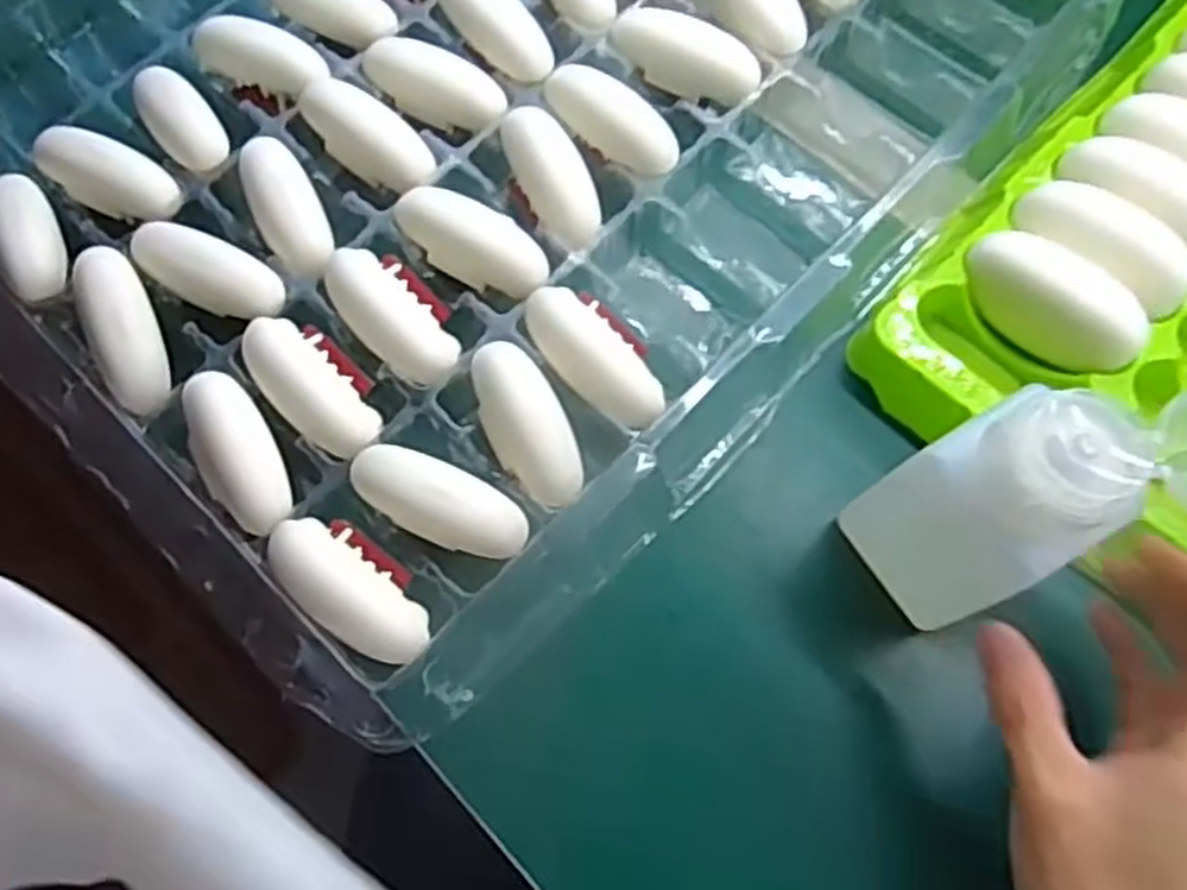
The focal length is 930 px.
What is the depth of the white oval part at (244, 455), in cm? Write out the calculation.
Opposite edges: (196, 374), (273, 530)
Real size ≈ 6.6 cm
Size in pixels = √((273 - 196)² + (530 - 374)²) = 174 px
Distance from the camera = focal length × real size / size in pixels = 930 × 6.6 / 174 = 35.3 cm
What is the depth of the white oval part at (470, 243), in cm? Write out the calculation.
Opposite edges: (396, 204), (546, 282)
Real size ≈ 6.8 cm
Size in pixels = √((546 - 396)² + (282 - 204)²) = 169 px
Distance from the camera = focal length × real size / size in pixels = 930 × 6.8 / 169 = 37.4 cm
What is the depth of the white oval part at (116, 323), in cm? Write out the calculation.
Opposite edges: (91, 247), (153, 417)
Real size ≈ 7.1 cm
Size in pixels = √((153 - 91)² + (417 - 247)²) = 181 px
Distance from the camera = focal length × real size / size in pixels = 930 × 7.1 / 181 = 36.5 cm
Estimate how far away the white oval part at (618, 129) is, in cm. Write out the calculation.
Opposite edges: (553, 72), (673, 168)
Real size ≈ 6.5 cm
Size in pixels = √((673 - 553)² + (168 - 72)²) = 154 px
Distance from the camera = focal length × real size / size in pixels = 930 × 6.5 / 154 = 39.3 cm
